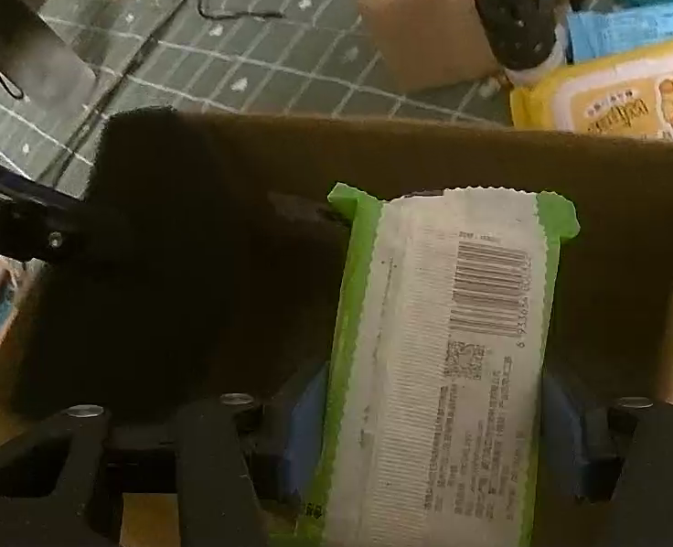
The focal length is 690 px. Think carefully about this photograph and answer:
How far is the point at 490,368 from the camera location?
133 millimetres

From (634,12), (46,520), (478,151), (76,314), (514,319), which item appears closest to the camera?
(46,520)

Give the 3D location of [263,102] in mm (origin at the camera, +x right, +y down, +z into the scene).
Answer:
(-58, -131, 520)

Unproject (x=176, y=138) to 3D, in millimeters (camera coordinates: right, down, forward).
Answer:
(-69, -56, 284)

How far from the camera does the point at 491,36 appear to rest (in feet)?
1.108

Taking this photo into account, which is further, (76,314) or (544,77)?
(544,77)

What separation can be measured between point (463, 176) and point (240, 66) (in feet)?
1.294

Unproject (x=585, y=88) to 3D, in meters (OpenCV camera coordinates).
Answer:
(0.125, -0.093, 0.321)

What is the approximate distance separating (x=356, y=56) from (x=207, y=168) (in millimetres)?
239

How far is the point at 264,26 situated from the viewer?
574 millimetres

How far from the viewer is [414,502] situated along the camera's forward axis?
0.420ft

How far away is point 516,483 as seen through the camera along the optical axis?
126 millimetres

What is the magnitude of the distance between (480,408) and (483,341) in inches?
0.54

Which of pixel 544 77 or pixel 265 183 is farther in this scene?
pixel 544 77

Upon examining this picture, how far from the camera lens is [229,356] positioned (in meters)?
0.365

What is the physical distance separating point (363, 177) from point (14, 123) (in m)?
0.665

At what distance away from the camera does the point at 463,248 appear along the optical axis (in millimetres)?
144

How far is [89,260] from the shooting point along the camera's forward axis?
194mm

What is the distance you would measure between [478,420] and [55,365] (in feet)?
0.690

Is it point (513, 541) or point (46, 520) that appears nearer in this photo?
point (46, 520)

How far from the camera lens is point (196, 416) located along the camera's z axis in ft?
0.334

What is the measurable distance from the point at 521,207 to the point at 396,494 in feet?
0.222

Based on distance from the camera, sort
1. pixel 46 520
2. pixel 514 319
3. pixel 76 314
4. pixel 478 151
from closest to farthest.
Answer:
1. pixel 46 520
2. pixel 514 319
3. pixel 478 151
4. pixel 76 314
